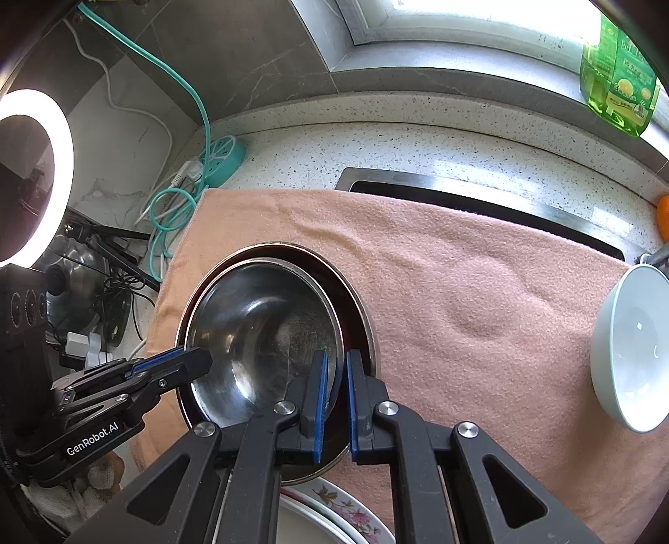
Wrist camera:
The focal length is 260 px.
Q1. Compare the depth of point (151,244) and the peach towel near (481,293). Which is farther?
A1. point (151,244)

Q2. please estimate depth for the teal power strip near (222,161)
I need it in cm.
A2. 35.8

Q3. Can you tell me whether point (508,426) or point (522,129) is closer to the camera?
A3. point (508,426)

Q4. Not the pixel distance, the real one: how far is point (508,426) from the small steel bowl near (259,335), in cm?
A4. 18.9

